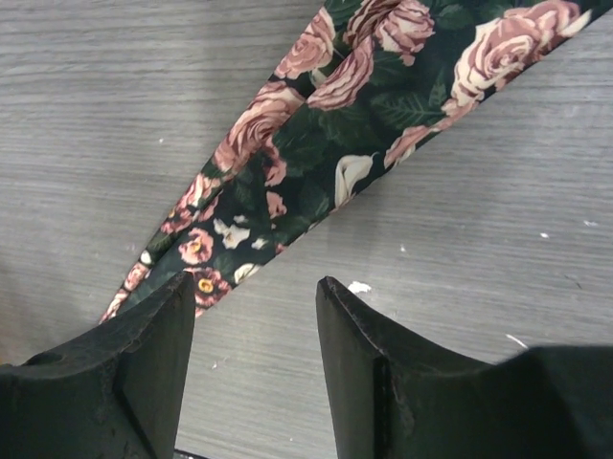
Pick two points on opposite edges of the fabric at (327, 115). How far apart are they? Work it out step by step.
Real size ~ 4.6 cm
Endpoints: (284, 57), (376, 179)
Apparent size = sqrt((376 - 284)**2 + (179 - 57)**2) = 153 px
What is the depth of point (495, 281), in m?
0.149
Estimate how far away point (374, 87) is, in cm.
11.4
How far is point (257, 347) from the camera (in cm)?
21.2
